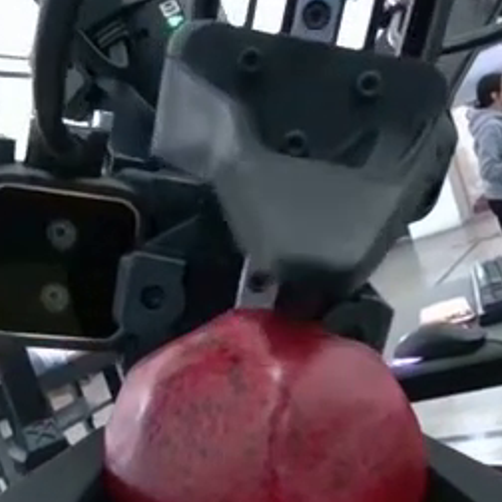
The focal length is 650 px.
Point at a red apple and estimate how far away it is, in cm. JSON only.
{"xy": [267, 443], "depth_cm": 8.1}
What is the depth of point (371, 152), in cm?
13.2
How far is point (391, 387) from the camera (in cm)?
9.1
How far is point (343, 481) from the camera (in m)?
0.08
